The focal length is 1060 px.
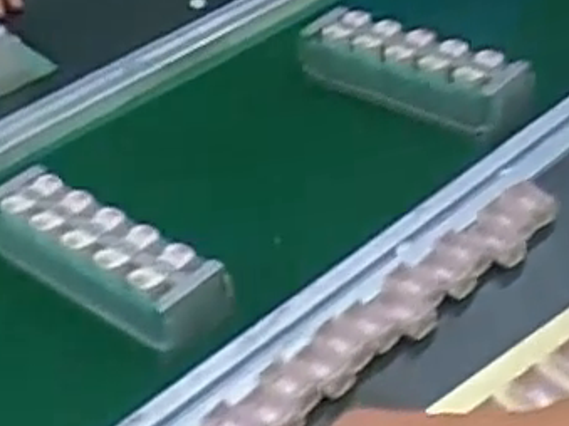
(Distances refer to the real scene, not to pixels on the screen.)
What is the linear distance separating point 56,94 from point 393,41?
290 mm

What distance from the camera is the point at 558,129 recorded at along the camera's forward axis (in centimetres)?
79.7

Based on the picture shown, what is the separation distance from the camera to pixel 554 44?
1.357 m

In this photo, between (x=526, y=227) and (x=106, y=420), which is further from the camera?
(x=106, y=420)

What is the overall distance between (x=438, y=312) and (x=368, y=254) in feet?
0.243

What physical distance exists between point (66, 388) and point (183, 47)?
0.323m

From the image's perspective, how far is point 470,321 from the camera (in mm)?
647

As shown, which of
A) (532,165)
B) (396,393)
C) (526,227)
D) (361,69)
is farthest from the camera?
(361,69)

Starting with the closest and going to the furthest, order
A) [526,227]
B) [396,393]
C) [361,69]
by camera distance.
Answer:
1. [396,393]
2. [526,227]
3. [361,69]

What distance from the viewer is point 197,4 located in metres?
1.046

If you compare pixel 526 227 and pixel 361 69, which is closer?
pixel 526 227

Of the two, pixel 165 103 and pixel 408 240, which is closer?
pixel 408 240

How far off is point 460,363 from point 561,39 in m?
0.825

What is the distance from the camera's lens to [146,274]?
0.656 meters

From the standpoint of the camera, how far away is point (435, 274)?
26.31 inches

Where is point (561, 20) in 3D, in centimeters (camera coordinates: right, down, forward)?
(35.3, -24.5, 134.9)

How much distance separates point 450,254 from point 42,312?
32.8 cm

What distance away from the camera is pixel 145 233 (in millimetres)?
685

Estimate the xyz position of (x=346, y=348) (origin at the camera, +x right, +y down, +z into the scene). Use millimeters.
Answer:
(37, 80, 628)

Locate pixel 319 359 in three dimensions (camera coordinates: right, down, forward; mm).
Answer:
(21, 85, 617)

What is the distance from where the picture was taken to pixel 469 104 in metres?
0.799

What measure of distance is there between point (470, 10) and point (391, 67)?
1.445 ft

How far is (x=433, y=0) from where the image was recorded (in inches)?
47.41
